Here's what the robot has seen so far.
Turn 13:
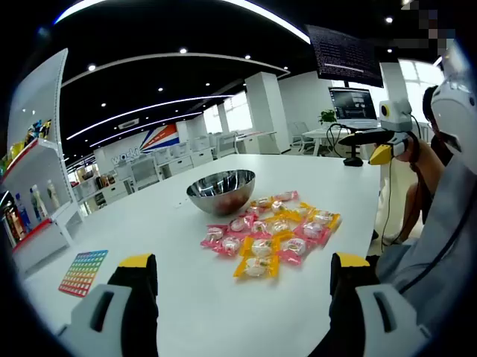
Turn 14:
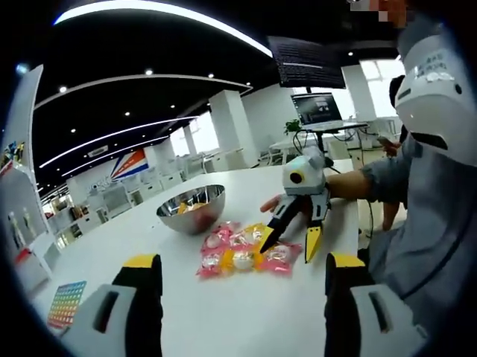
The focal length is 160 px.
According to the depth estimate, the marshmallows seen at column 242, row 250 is 10 inches from the camera.
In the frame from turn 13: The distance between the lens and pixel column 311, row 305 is 6 inches.
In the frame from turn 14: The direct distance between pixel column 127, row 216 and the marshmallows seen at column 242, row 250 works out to 33 inches.
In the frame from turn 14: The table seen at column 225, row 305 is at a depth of 7 inches.
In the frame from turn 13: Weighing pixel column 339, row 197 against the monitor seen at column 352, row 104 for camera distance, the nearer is pixel column 339, row 197.
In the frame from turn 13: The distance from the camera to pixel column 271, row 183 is 23 inches.
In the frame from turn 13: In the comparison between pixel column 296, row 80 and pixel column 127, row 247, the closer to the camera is pixel column 127, row 247.
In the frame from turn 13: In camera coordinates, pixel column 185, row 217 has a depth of 19 inches.
